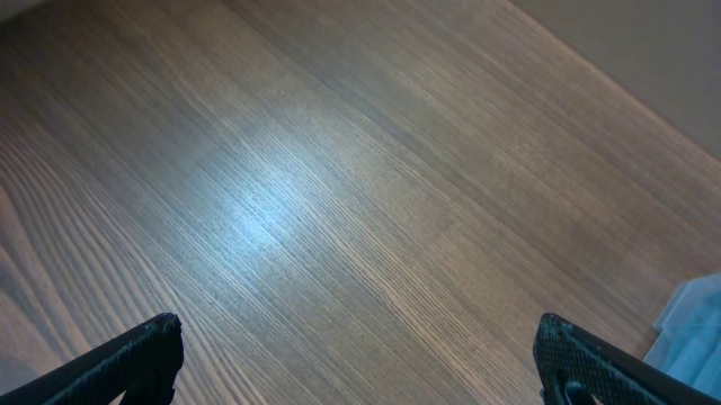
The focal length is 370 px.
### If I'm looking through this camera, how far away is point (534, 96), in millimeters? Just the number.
415

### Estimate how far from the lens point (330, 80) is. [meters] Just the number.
0.394

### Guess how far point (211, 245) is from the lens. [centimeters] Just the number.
32.0

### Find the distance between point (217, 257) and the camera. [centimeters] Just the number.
31.7

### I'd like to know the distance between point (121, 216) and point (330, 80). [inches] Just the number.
9.5

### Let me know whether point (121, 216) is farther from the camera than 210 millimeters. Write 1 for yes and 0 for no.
1

